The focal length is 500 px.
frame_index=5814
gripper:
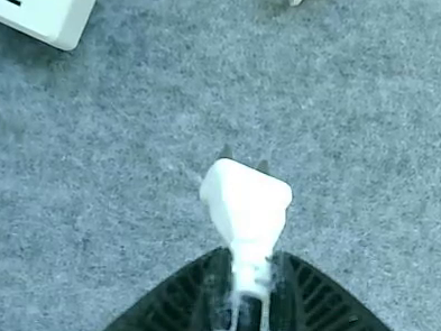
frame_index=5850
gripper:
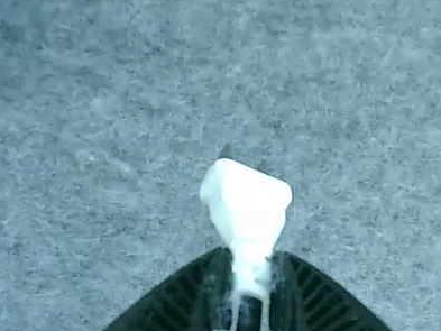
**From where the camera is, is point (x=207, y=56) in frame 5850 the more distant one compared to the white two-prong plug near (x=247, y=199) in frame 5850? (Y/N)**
Y

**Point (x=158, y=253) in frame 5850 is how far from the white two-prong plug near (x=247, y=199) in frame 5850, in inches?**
3.2

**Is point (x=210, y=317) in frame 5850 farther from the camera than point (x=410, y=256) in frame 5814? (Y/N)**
N

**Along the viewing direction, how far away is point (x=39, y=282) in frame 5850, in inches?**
8.5

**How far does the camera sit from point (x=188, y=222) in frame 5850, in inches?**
8.2

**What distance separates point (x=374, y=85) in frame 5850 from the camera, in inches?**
7.6

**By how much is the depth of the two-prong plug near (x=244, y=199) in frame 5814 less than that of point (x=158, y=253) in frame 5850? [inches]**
2.8

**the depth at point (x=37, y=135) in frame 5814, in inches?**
8.6

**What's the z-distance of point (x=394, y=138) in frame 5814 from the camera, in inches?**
8.5

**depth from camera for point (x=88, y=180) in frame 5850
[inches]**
8.1

